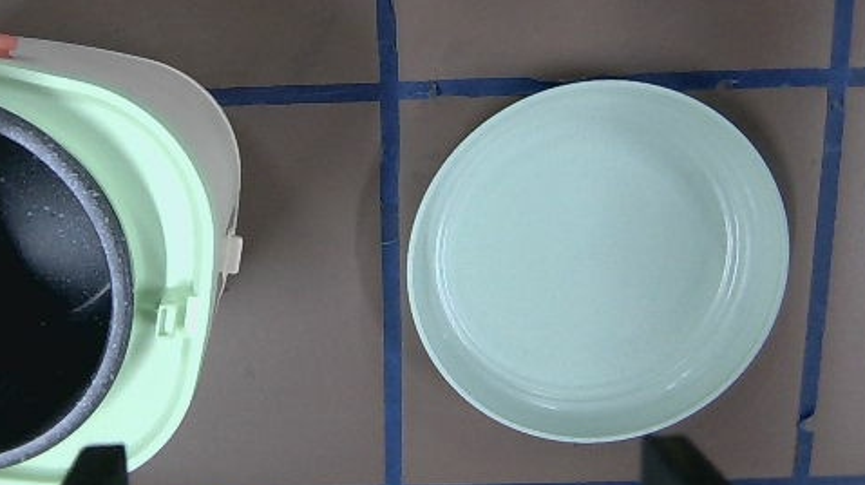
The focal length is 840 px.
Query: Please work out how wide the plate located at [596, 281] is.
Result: 20.3 cm
